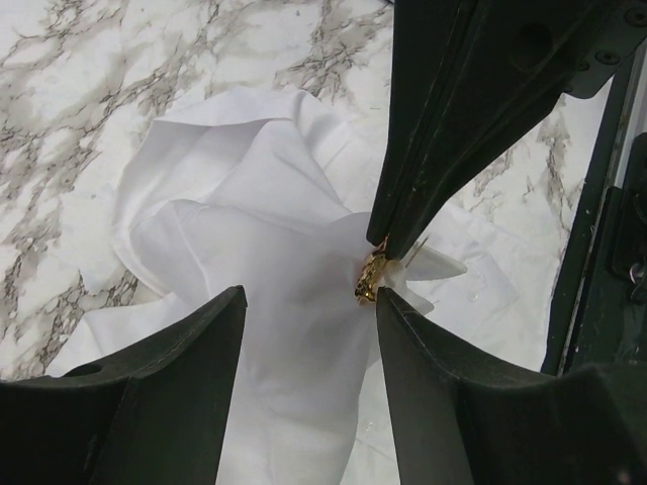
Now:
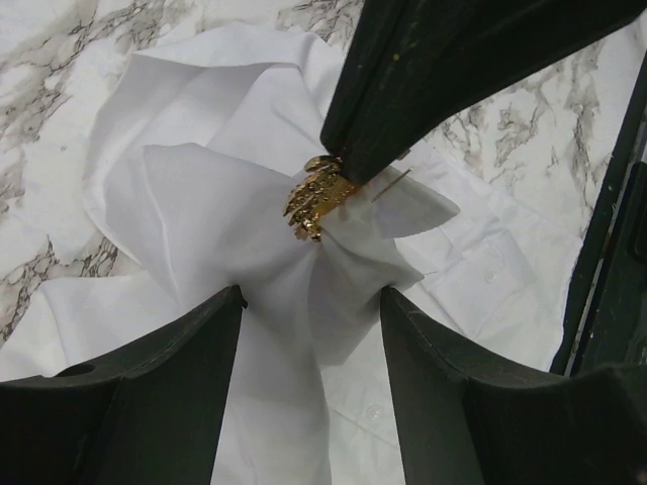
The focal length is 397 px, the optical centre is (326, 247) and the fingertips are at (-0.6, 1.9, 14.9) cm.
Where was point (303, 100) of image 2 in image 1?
[298, 145]
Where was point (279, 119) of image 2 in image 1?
[279, 162]
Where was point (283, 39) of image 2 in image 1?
[278, 98]
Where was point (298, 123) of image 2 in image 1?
[296, 164]
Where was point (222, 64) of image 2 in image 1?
[227, 122]
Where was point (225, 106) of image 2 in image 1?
[230, 155]
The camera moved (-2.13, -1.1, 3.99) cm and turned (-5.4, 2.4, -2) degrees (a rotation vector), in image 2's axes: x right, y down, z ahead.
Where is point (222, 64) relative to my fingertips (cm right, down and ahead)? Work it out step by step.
Same point in image 1: (227, 122)
Lens distortion: small, but the shift is too small to rely on once the turn is undone
Estimated depth ~ 28.9 cm
Right of the camera ~ -7.6 cm
Down from the camera ~ -13.5 cm
From the fingertips = (right, down, depth) - fingertips = (-7.6, -13.5, 28.9) - (-0.6, 1.9, 14.9) = (-7.0, -15.4, 14.0) cm
Between the fingers? no
